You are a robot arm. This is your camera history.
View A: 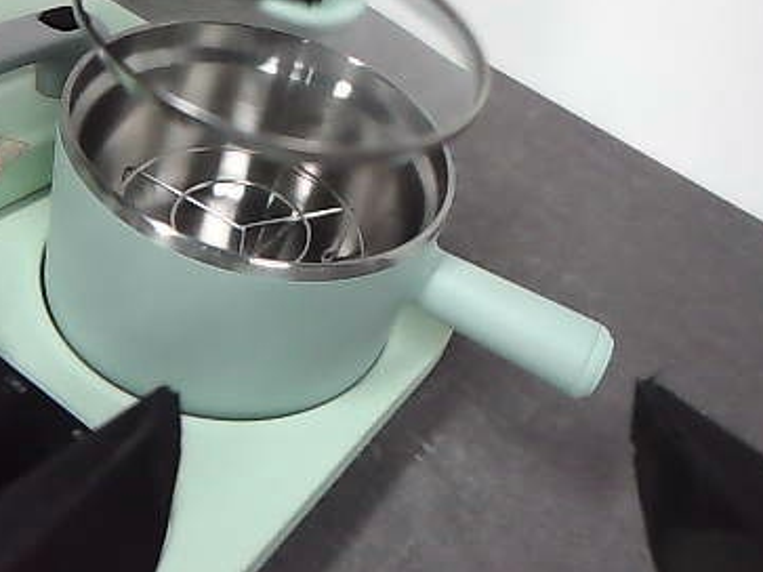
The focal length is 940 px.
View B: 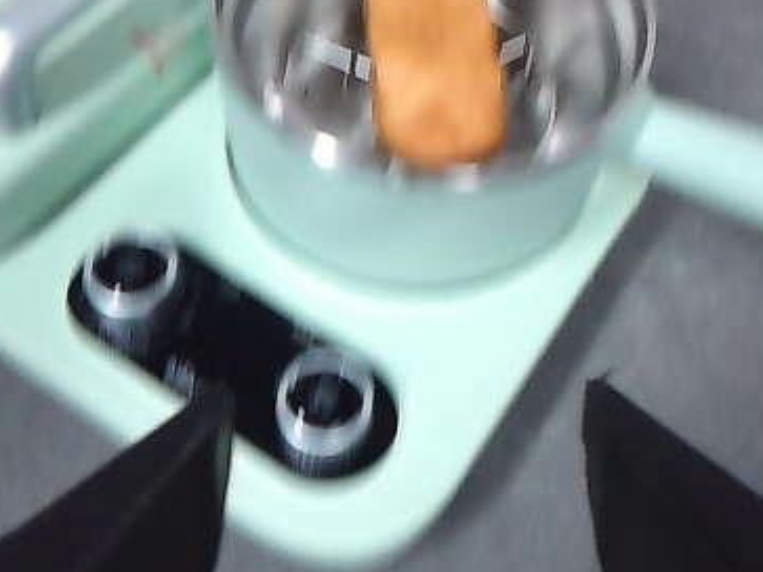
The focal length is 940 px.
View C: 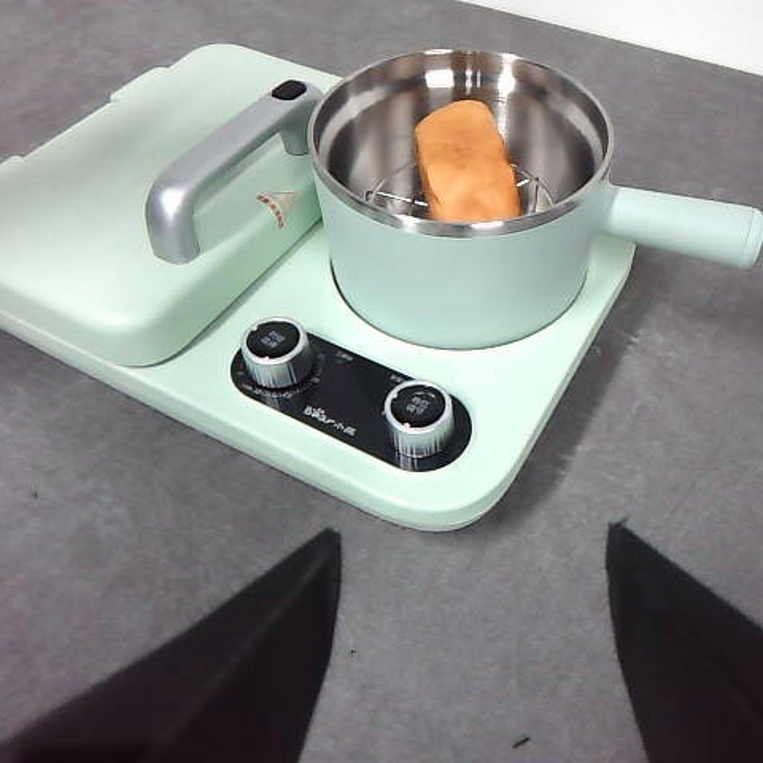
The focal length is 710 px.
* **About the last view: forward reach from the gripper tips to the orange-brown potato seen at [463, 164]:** 27.1 cm.
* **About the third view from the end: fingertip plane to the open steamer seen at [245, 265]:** 18.3 cm.
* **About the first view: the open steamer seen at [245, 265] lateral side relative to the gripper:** Left.
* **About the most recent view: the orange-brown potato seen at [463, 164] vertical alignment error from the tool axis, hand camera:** Up by 4.2 cm.
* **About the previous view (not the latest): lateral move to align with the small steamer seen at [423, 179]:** Right by 0.5 cm.
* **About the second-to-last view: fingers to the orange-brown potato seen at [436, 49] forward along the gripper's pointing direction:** 21.6 cm.
